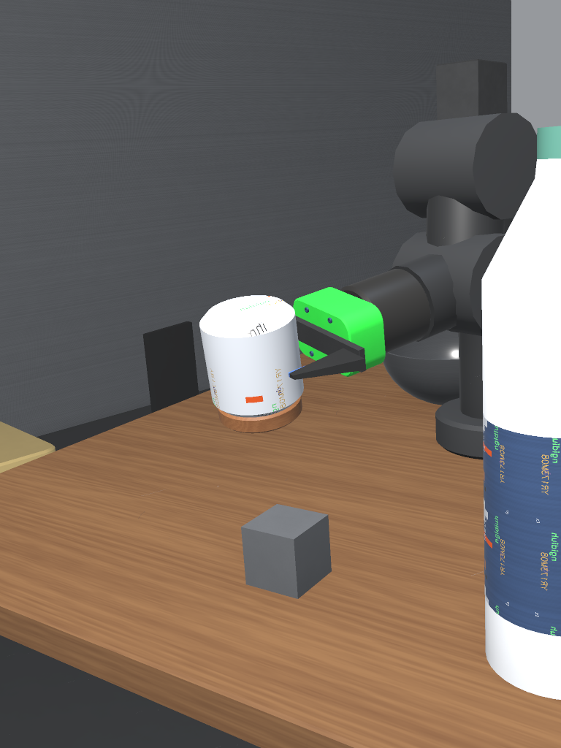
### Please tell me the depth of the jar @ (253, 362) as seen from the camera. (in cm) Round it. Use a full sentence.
From the viewpoint of this photo, the jar @ (253, 362) is 66 cm away.

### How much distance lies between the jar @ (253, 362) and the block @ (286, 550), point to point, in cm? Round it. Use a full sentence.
The distance separating the jar @ (253, 362) and the block @ (286, 550) is roughly 15 cm.

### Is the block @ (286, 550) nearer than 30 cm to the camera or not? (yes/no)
no

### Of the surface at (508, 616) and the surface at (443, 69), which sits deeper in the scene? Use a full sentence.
Between the surface at (508, 616) and the surface at (443, 69), the more distant from the lens is the surface at (443, 69).

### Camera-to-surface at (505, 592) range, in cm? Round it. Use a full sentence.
The camera is separated from the surface at (505, 592) by 48 cm.

